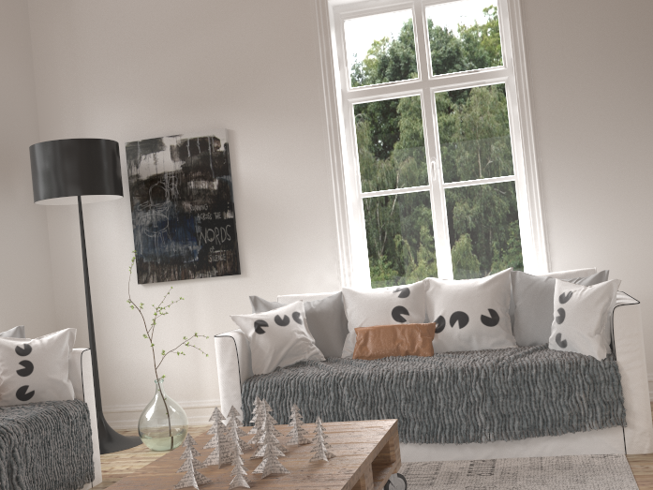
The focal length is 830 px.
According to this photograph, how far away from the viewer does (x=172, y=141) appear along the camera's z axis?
206 inches

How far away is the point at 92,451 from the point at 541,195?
108 inches

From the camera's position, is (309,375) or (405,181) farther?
(405,181)

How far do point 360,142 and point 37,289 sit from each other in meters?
2.25

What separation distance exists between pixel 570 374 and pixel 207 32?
10.1 feet

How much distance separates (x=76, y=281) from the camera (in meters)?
5.43

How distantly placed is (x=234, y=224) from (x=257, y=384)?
4.84 ft

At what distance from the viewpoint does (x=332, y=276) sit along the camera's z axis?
500cm

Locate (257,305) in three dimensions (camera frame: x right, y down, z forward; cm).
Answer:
(-36, 31, 427)

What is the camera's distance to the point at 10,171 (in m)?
5.15

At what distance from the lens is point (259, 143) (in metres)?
5.12

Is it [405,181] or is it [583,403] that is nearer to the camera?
[583,403]

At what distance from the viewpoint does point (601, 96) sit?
4615 mm

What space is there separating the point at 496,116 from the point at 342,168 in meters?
0.97

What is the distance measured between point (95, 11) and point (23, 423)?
2997mm

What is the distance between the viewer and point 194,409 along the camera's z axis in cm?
522

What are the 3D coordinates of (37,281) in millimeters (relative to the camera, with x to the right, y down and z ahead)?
(-1835, 232, 5317)

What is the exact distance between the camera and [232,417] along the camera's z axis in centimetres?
294

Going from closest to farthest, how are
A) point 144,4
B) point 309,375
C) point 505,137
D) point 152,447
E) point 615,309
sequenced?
point 615,309 → point 309,375 → point 152,447 → point 505,137 → point 144,4

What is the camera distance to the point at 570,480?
320cm

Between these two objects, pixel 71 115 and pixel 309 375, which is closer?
pixel 309 375

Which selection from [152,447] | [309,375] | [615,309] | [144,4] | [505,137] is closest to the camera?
[615,309]

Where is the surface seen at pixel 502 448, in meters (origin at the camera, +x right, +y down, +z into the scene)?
(0.77, 0.89, 3.63)
